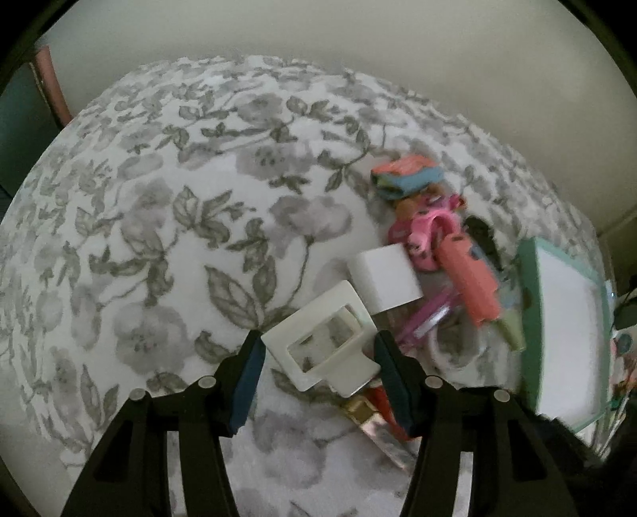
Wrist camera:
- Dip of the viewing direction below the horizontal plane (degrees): 66
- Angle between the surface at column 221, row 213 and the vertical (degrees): 90
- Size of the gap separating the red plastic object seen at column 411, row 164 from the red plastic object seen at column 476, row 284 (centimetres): 7.5
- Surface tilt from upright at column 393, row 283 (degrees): 88
